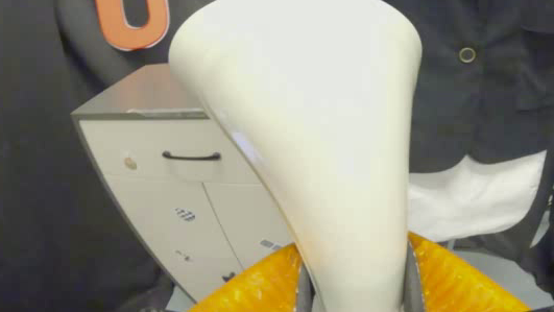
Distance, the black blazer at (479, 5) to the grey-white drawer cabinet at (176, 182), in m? 0.617 m
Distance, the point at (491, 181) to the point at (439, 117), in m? 0.177 m
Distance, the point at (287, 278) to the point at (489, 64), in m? 0.444 m
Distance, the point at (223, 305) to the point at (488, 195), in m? 0.537 m
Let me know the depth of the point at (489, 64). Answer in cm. 38.5 cm
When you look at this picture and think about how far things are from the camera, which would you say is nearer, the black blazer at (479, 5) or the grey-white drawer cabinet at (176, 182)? The black blazer
